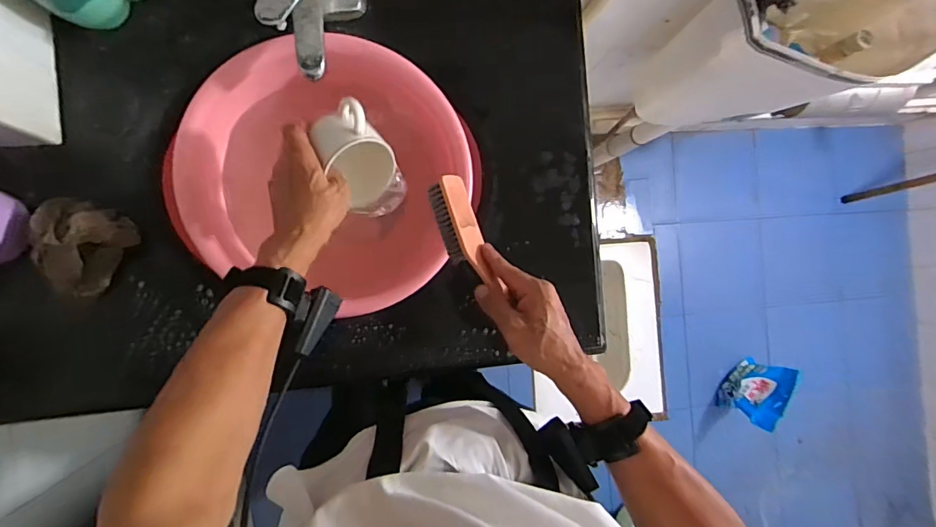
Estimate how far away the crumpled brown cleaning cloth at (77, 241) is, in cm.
51.2
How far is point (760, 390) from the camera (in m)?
1.38
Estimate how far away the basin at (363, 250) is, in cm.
61.8
